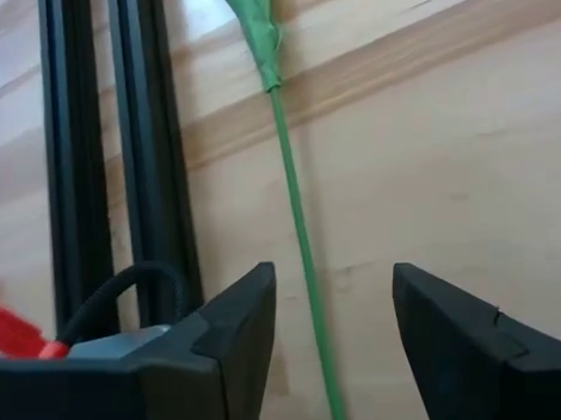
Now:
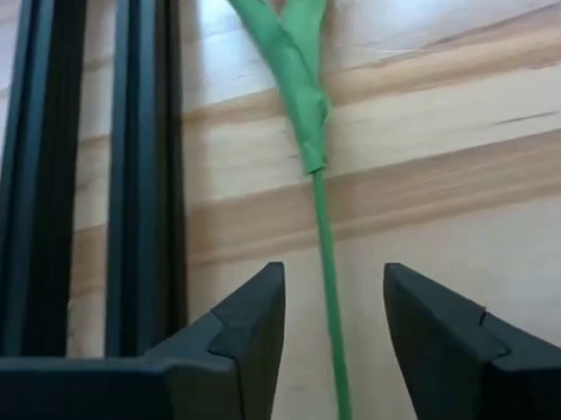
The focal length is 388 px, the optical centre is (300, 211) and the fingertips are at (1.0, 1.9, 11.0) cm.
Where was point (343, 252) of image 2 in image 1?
[302, 135]
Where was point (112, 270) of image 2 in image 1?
[130, 189]
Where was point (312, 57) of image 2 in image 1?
out of view
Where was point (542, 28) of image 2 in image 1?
out of view
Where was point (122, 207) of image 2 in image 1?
[130, 140]
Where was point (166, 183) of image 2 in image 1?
[162, 109]
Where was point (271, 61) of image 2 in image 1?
[230, 4]
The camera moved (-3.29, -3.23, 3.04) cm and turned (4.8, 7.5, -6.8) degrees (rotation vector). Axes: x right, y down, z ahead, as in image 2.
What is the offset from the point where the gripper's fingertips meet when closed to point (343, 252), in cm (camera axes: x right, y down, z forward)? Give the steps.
Match in image 1: (302, 135)
Lens distortion: small
Without the rotation = (302, 135) rotated by (-4.8, -7.5, 6.8) degrees = (258, 166)
Disparity in y = 166 - 252 = -86 px
Pixels from centre = 166 - 211 = -45 px
Depth = (focal length · move down - pixels from centre · move ahead) / disparity = (388 · (-3.23) - (-45) · 3.04) / (-86) = (-1253.24 - (-136.8)) / (-86) = -1116.44 / (-86) = 13.0 cm
Right of the camera = (x - centre x) · depth / focal length = (343 - 300) · 13.0 / 388 = 1.4 cm
Down from the camera = (y - centre y) · depth / focal length = (252 - 211) · 13.0 / 388 = 1.4 cm
Offset = (right, down, depth) - fingertips = (1.4, 1.4, 13.0) - (1.0, 1.9, 11.0) = (0.4, -0.5, 2.0) cm
If I closed now, would that point be between the fingertips? no
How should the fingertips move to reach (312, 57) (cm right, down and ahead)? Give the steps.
Match in image 1: out of view, so can't triangulate
Depth by eye ≈ 14.5 cm
Right of the camera = (x - centre x) · depth / focal length = (312 - 300) · 14.5 / 388 = 0.4 cm
Down from the camera = (y - centre y) · depth / focal length = (57 - 211) · 14.5 / 388 = -5.8 cm
Offset = (right, down, depth) - fingertips = (0.4, -5.8, 14.5) - (1.0, 1.9, 11.0) = (-0.6, -7.7, 3.5) cm
If I closed now, would that point be between the fingertips? no
